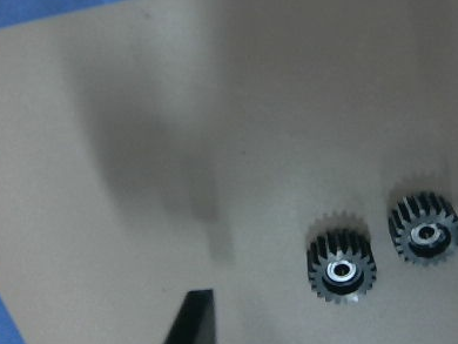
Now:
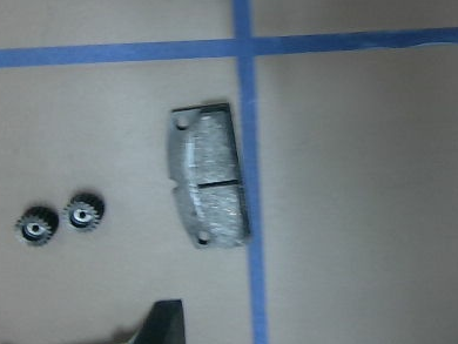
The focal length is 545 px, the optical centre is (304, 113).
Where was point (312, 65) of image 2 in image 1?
out of view
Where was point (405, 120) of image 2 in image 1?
out of view
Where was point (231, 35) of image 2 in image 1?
out of view
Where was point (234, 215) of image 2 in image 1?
out of view
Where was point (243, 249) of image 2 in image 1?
out of view
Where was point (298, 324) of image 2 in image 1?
out of view
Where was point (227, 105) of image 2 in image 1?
out of view
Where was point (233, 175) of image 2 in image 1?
out of view
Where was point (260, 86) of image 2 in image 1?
out of view
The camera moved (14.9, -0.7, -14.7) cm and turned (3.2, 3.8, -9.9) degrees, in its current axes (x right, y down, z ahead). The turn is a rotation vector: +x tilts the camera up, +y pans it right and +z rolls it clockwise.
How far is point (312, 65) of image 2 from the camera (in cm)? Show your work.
Same point in image 1: out of view, so can't triangulate
Depth by eye ≈ 30.5 cm
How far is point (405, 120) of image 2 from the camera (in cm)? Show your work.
Same point in image 1: out of view, so can't triangulate
Depth by eye ≈ 31.8 cm
